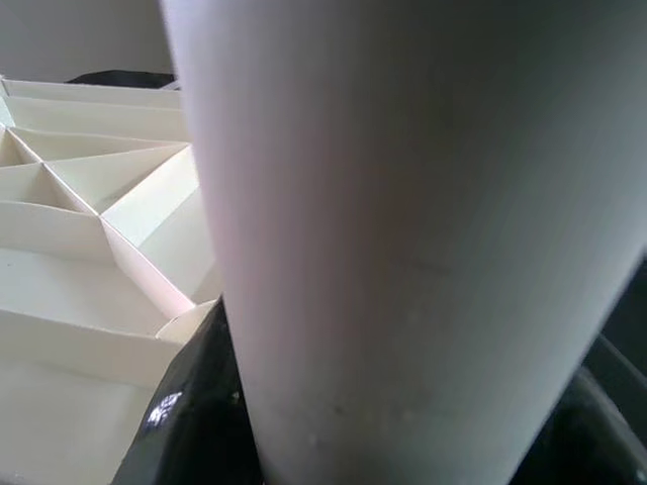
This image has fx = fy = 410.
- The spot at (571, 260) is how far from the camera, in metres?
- 0.049 m.
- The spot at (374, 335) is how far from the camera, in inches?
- 2.1 in.
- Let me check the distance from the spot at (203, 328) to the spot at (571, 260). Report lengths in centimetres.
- 5.6 cm.
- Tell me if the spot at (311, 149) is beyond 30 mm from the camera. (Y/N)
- Y.
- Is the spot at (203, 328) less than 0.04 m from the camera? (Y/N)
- N.
